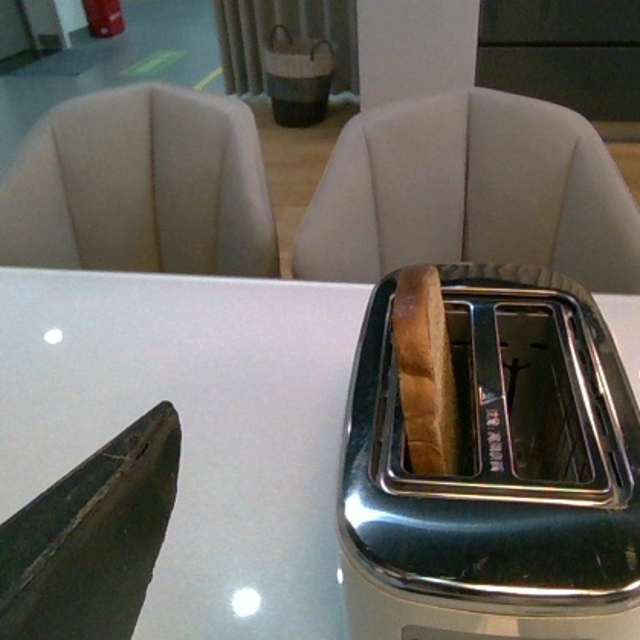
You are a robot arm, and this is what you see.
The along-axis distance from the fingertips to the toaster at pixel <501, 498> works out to 11.3 cm.
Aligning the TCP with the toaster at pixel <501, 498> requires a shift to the right.
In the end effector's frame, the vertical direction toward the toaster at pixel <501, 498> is down.
